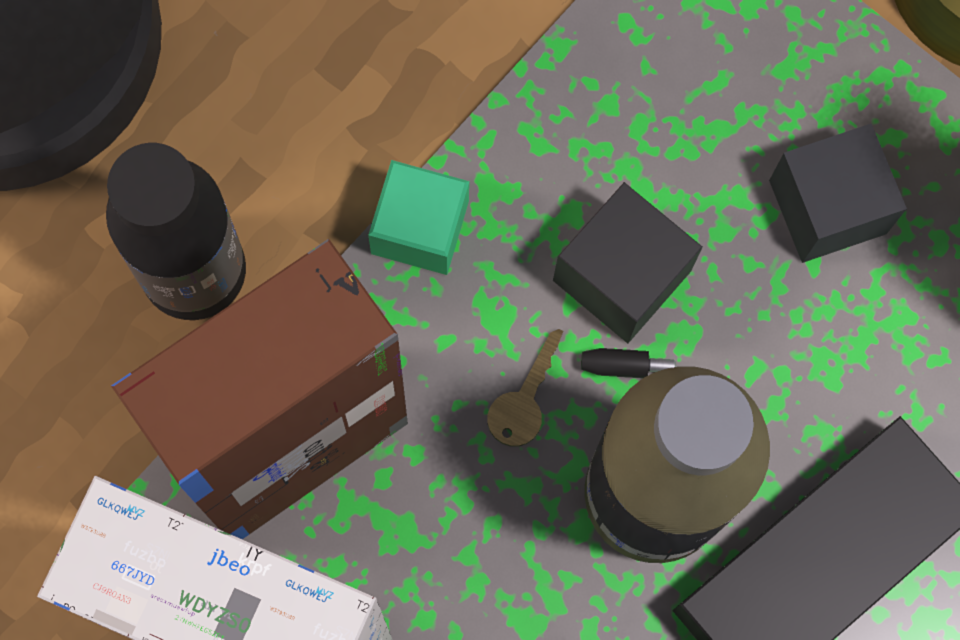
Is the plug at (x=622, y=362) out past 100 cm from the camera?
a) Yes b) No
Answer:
b) No
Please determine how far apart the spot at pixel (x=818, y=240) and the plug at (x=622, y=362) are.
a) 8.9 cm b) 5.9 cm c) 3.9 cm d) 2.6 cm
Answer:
a) 8.9 cm
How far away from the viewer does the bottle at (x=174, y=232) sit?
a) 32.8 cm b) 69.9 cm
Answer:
b) 69.9 cm
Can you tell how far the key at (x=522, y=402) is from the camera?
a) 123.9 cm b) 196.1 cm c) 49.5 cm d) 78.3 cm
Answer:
d) 78.3 cm
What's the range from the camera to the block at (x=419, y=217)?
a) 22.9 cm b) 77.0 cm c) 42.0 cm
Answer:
b) 77.0 cm
